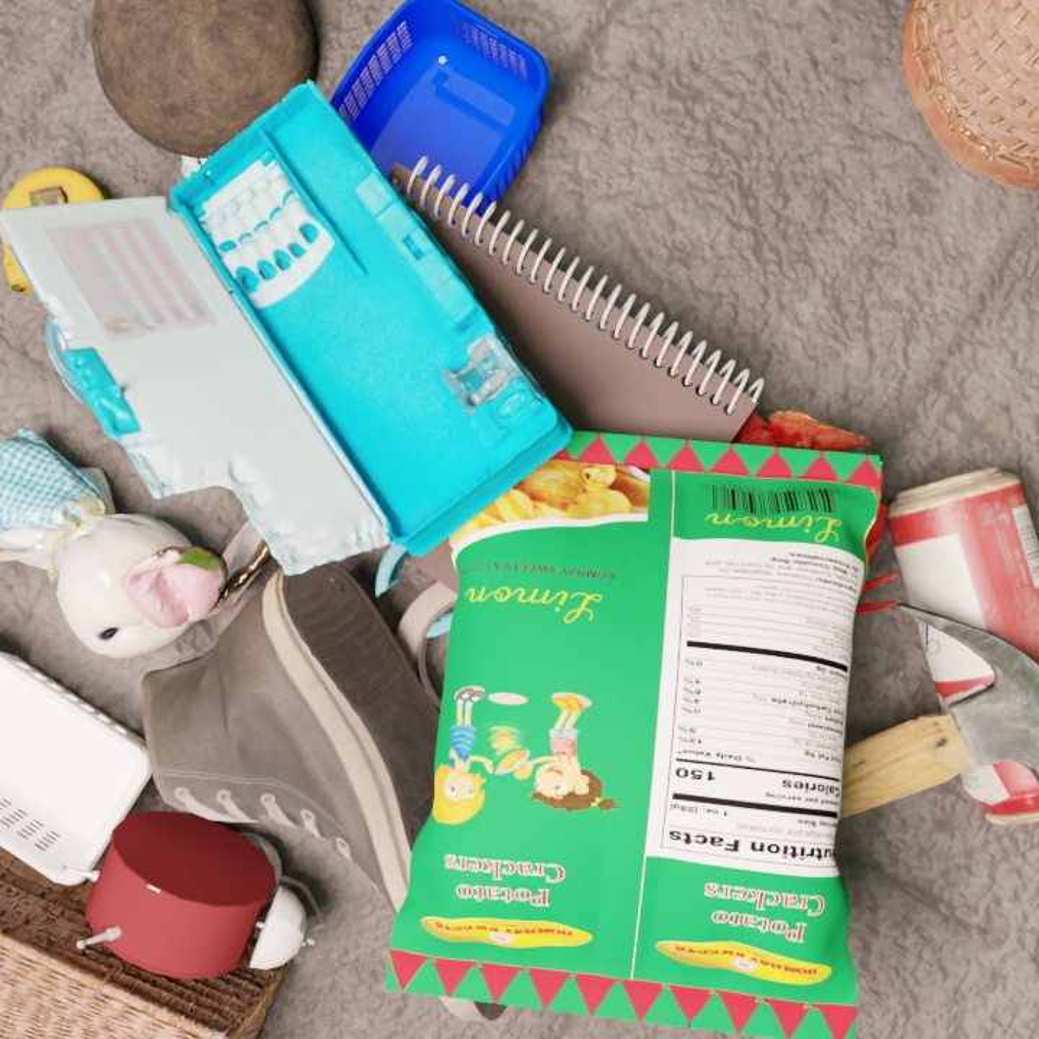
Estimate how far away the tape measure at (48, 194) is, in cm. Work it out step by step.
Edge pixels: (93, 180), (9, 286)
Physical span: about 7.4 cm
Span in pixels = sqrt((93 - 9)^2 + (286 - 180)^2) = 135 px
Focal length: about 1320 px
Depth = focal length * physical span / span in pixels = 1320 * 7.4 / 135 = 72.4 cm
